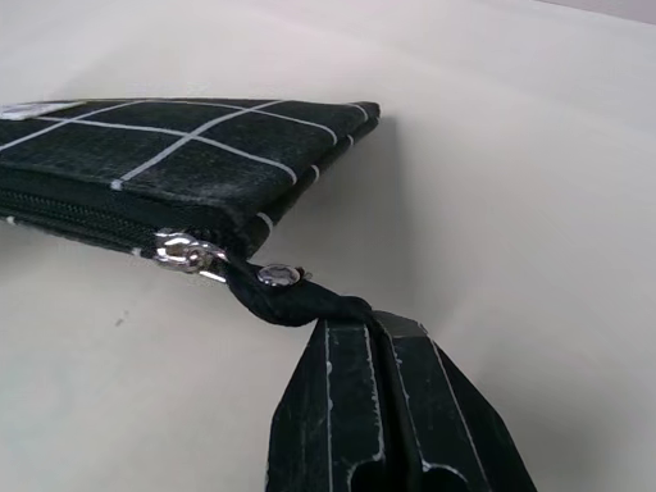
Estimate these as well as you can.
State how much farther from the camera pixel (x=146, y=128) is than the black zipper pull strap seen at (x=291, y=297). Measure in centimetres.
About 6 cm
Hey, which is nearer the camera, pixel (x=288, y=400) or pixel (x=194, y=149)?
Pixel (x=288, y=400)
